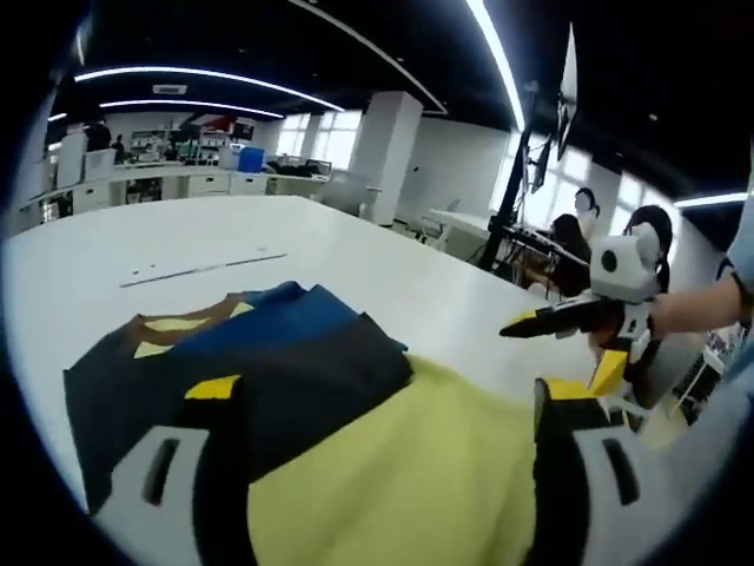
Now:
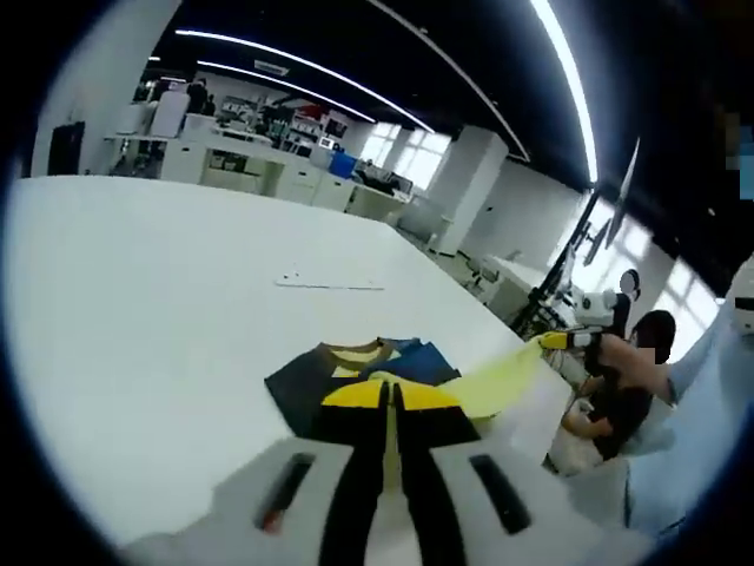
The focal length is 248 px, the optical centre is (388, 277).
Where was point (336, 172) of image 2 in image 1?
[246, 170]
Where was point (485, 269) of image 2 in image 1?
[427, 226]
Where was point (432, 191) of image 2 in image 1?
[353, 166]
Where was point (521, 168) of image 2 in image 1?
[440, 122]
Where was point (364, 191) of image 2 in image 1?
[280, 181]
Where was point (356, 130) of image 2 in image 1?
[266, 130]
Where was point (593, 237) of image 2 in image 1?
[535, 160]
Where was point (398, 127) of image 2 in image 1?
[308, 116]
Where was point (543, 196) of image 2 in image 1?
[470, 143]
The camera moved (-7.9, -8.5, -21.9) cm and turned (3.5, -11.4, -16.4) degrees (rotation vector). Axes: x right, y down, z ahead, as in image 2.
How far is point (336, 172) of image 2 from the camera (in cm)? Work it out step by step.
Same point in image 1: (246, 170)
Lens distortion: too large to triangulate
Depth by eye ≈ 245.0 cm
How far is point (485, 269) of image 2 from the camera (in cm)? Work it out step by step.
Same point in image 1: (427, 226)
Lens distortion: small
Without the rotation = (427, 226) rotated by (-3.5, 11.4, 16.4) degrees = (490, 260)
Parallax in y = 260 − 269 = -9 px, too small to triangulate
Depth by eye ≈ 305.3 cm
